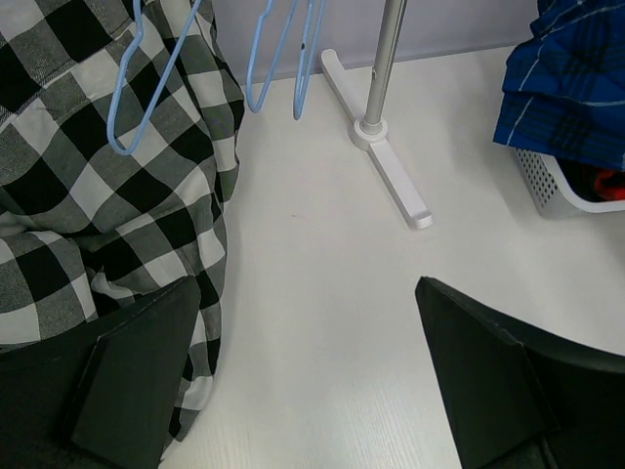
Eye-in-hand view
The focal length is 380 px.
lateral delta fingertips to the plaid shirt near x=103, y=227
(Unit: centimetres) Maybe 21.0 cm to the left.
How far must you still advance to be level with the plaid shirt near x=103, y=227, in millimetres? Something like 169 mm.
